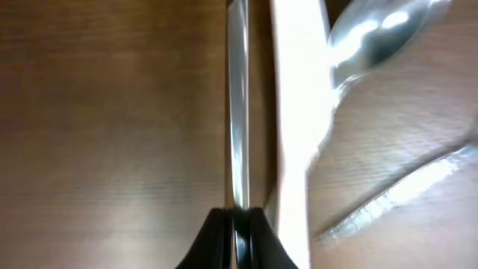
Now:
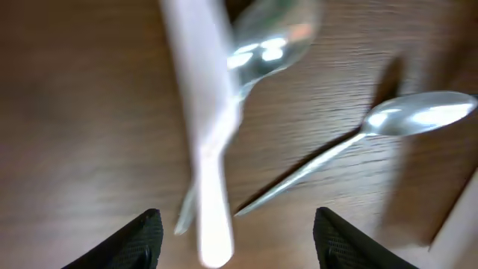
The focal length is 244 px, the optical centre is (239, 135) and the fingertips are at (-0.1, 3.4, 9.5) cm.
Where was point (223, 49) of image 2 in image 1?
[325, 40]
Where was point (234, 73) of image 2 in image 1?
[331, 71]
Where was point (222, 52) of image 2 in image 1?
[324, 43]
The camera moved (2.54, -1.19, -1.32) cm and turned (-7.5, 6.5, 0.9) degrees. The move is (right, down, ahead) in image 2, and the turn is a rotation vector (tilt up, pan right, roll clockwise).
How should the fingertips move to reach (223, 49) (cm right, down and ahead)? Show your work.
Match in image 1: (325, 40)
Lens distortion: small
Without the rotation = (325, 40) rotated by (7.5, -6.5, -0.9) degrees = (297, 4)
Shift in x = 297 - 223 = 74 px
Pixels from centre = 297 - 239 = 58 px
Depth = (focal length · move right - pixels from centre · move ahead) / shift = (244 · 2.54 - 58 · (-1.32)) / 74 = (619.76 - (-76.56)) / 74 = 696.32 / 74 = 9.4 cm
Right of the camera = (x - centre x) · depth / focal length = (223 - 239) · 9.4 / 244 = -0.6 cm
Down from the camera = (y - centre y) · depth / focal length = (49 - 135) · 9.4 / 244 = -3.3 cm
From the fingertips = (right, down, depth) - fingertips = (-0.6, -3.3, 9.4) - (-0.1, 3.4, 9.5) = (-0.5, -6.7, -0.1) cm
Between the fingers? no
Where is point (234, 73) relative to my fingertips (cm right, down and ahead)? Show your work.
Match in image 1: (331, 71)
Lens distortion: small
Without the rotation = (331, 71) rotated by (7.5, -6.5, -0.9) degrees = (303, 37)
Shift in x = 303 - 234 = 69 px
Pixels from centre = 303 - 239 = 64 px
Depth = (focal length · move right - pixels from centre · move ahead) / shift = (244 · 2.54 - 64 · (-1.32)) / 69 = (619.76 - (-84.48)) / 69 = 704.24 / 69 = 10.2 cm
Right of the camera = (x - centre x) · depth / focal length = (234 - 239) · 10.2 / 244 = -0.2 cm
Down from the camera = (y - centre y) · depth / focal length = (73 - 135) · 10.2 / 244 = -2.6 cm
From the fingertips = (right, down, depth) - fingertips = (-0.2, -2.6, 10.2) - (-0.1, 3.4, 9.5) = (-0.1, -6.0, 0.7) cm
Between the fingers? no
